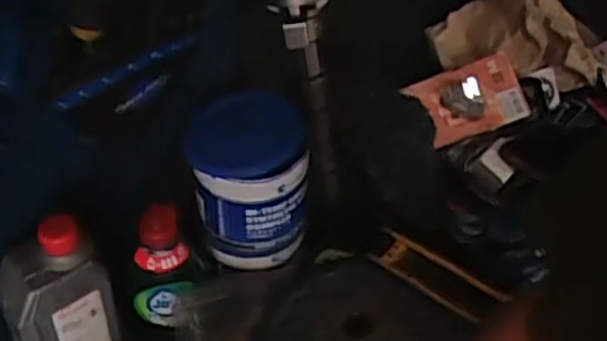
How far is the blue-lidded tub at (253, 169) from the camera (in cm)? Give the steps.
Edges: (248, 91), (248, 269)
Physical size: about 15.8 cm
Size in pixels = 269 - 91 = 178 px
Focal length: about 720 px
Distance from the camera = focal length * physical size / size in pixels = 720 * 15.8 / 178 = 63.9 cm
